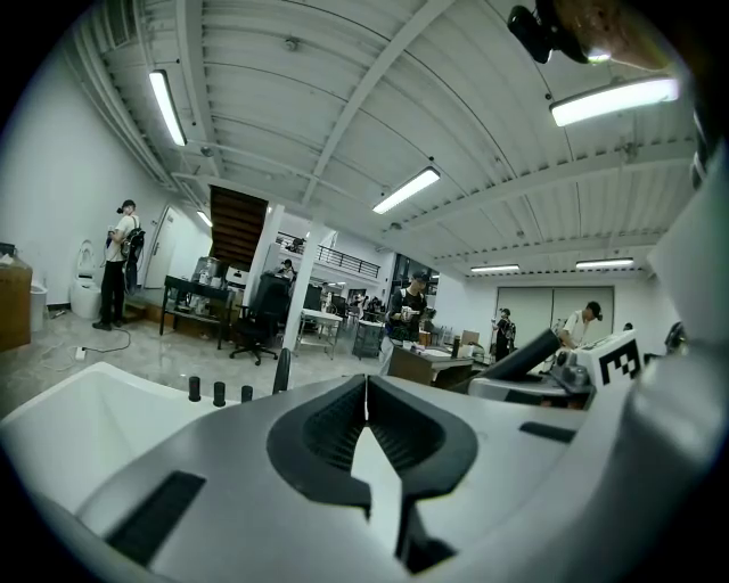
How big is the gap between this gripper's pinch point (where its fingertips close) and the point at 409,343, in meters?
1.601

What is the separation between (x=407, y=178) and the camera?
2.148 meters

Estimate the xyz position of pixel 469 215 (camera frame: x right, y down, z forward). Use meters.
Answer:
(1.830, -1.305, 2.559)

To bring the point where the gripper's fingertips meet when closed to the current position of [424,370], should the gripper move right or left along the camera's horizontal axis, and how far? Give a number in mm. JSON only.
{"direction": "right", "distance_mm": 481}

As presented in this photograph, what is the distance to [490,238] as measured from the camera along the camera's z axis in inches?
118.15

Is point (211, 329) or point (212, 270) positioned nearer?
point (211, 329)

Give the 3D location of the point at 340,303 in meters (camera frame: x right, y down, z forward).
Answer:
(-0.698, 0.364, 4.993)

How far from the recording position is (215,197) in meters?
2.748

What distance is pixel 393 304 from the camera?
1.951 m

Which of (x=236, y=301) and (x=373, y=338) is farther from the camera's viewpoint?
(x=373, y=338)

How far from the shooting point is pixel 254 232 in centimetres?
362.2

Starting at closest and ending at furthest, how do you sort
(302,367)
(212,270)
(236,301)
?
1. (302,367)
2. (236,301)
3. (212,270)

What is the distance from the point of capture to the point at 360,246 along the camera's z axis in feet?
19.344

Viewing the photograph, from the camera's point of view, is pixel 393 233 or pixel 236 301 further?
pixel 393 233

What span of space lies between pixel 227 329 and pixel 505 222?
5.181 m

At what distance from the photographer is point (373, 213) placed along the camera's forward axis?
3291 mm

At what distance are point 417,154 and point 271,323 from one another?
2861mm

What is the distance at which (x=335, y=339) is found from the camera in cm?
316.4

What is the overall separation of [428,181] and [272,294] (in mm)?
2764

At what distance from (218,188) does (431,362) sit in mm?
4664

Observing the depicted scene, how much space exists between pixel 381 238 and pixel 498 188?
2.665m

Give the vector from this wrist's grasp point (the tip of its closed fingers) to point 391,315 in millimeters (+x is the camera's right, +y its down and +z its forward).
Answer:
(303, 230, 1810)

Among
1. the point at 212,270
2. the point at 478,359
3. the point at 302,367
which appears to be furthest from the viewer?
the point at 478,359

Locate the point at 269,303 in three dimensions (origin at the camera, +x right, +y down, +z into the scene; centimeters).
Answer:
(-155.4, 20.4, 262.2)

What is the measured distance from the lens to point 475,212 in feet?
7.926

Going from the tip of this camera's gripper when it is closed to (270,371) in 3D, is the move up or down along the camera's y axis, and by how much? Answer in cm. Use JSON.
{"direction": "down", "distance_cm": 100.2}

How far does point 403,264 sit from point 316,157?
4106mm
